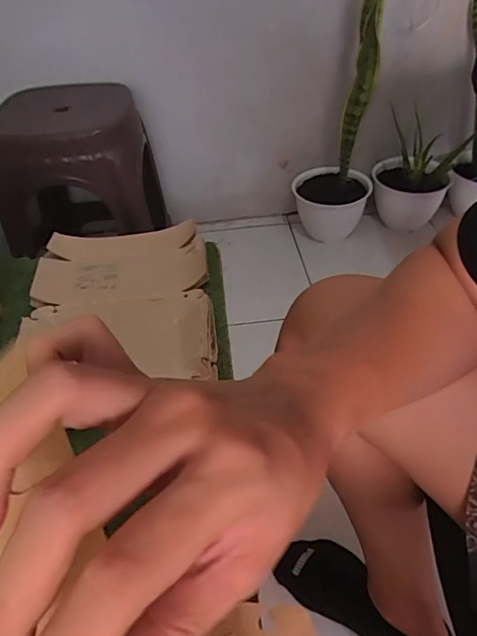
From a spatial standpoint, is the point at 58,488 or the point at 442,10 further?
the point at 442,10

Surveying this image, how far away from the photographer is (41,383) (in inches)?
5.82

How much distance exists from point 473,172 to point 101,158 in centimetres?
96.1

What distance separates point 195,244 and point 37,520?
54.0 centimetres

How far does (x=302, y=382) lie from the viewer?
0.810 feet

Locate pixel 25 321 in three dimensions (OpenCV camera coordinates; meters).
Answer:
(-0.237, 0.004, 0.545)

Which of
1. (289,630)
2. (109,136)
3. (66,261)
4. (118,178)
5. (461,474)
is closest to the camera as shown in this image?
(289,630)

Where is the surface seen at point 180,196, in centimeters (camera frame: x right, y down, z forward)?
(-16.0, -33.6, 134.8)

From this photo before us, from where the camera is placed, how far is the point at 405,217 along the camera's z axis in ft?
4.459

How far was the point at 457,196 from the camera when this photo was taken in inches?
51.23

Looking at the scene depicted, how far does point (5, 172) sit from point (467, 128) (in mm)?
1157

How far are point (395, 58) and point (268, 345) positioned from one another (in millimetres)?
722

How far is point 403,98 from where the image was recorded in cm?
118.2

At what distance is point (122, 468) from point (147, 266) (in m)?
0.515

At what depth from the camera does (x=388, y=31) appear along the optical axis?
1.063 metres

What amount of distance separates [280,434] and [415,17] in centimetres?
121.8

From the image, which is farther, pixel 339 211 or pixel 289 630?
pixel 339 211

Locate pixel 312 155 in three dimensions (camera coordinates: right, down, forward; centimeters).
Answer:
(22.2, -48.3, 145.7)

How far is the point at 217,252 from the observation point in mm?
661

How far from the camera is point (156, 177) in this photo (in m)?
1.243

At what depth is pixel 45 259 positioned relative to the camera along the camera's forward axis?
2.118 ft

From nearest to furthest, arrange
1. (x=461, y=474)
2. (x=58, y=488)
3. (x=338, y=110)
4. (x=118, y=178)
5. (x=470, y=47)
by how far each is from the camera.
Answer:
(x=58, y=488) < (x=461, y=474) < (x=118, y=178) < (x=470, y=47) < (x=338, y=110)

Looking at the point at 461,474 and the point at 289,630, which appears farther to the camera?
the point at 461,474
